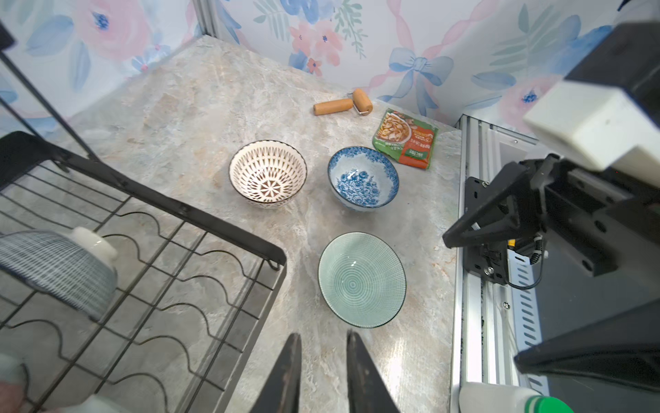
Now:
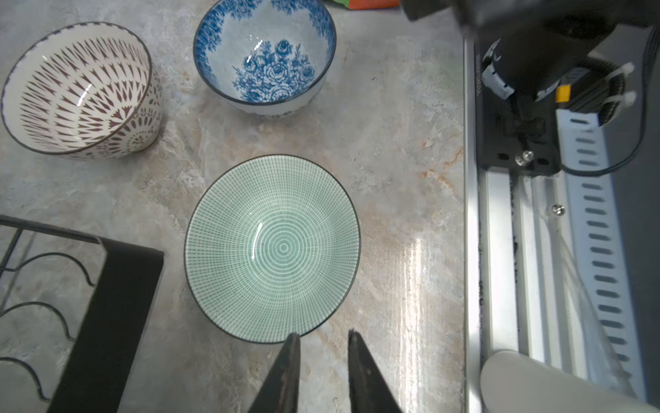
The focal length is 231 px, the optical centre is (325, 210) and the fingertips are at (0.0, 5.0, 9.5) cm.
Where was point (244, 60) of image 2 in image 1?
[342, 175]
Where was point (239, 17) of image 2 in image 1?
[347, 156]
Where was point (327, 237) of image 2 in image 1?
[380, 284]
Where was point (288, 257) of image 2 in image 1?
[354, 291]
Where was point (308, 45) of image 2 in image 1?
[379, 178]
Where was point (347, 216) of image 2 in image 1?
[397, 276]
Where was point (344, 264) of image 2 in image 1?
[392, 302]
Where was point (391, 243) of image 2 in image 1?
[412, 299]
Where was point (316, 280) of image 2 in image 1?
[372, 307]
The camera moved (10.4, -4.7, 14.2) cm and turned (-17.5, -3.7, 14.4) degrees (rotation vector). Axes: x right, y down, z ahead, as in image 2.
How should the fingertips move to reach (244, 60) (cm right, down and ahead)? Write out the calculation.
Same point in image 1: (342, 175)
Lens distortion: small
Without the rotation = (342, 175) rotated by (17.5, 3.7, -14.4) degrees = (340, 91)
Shift in x = 340 - 244 = 96 px
Pixels from centre = 340 - 325 = 15 px
Depth = (focal length * move right - pixels from centre * move ahead) / shift = (231 * 10.4 - 15 * 14.2) / 96 = (2402.4 - 213) / 96 = 2189.4 / 96 = 22.8 cm
Right of the camera ≈ -8.0 cm
Down from the camera ≈ -13.8 cm
Offset = (right, down, depth) - fingertips = (-8.0, -13.8, 22.8) - (0.0, 5.0, 9.5) = (-8.0, -18.8, 13.3) cm
Is that point where the fingertips would close? no
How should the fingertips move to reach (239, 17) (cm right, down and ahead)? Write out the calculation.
Same point in image 1: (347, 156)
Lens distortion: small
Without the rotation = (347, 156) rotated by (17.5, 3.7, -14.4) degrees = (340, 66)
Shift in x = 340 - 239 = 101 px
Pixels from centre = 340 - 325 = 15 px
Depth = (focal length * move right - pixels from centre * move ahead) / shift = (231 * 10.4 - 15 * 14.2) / 101 = (2402.4 - 213) / 101 = 2189.4 / 101 = 21.7 cm
Right of the camera ≈ -8.1 cm
Down from the camera ≈ -17.0 cm
Offset = (right, down, depth) - fingertips = (-8.1, -17.0, 21.7) - (0.0, 5.0, 9.5) = (-8.1, -22.0, 12.2) cm
Is that point where the fingertips would close? no
